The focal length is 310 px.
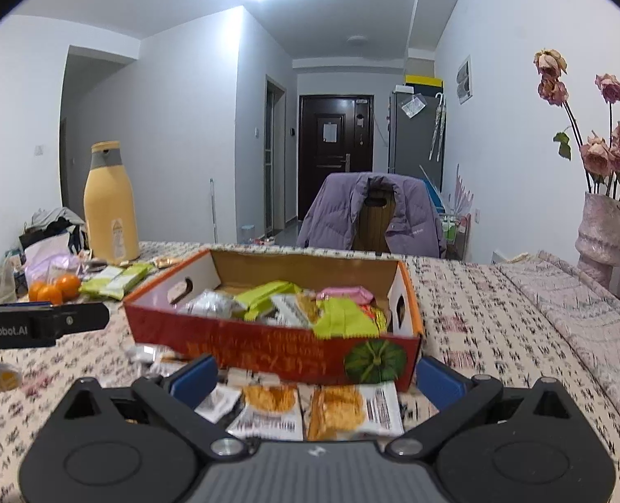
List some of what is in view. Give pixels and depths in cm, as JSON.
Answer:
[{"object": "orange cardboard box", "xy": [243, 347], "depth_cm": 28.5}, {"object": "purple jacket", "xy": [414, 212], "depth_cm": 120.6}, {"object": "tall yellow flask", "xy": [110, 203], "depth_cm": 61.7}]

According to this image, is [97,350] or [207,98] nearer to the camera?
[97,350]

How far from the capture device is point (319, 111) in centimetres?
459.9

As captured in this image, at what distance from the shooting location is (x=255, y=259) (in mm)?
508

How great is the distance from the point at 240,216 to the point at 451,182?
2.05m

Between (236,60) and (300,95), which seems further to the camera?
(300,95)

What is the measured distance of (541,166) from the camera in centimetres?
94.0

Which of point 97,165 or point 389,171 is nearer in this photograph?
point 97,165

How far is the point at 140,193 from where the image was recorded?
9.996ft

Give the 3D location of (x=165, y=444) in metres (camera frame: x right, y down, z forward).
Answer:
(-0.031, 0.039, 0.049)

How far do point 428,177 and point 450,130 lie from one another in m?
0.57

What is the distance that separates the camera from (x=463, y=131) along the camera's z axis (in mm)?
2100

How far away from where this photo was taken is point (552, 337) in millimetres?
348

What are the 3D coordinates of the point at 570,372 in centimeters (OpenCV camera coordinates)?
(33.8, 14.4, 26.2)

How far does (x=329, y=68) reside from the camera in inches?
167.46

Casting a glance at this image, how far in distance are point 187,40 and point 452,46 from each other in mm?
2623

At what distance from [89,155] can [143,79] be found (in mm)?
1227

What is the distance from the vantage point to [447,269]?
2.099 feet
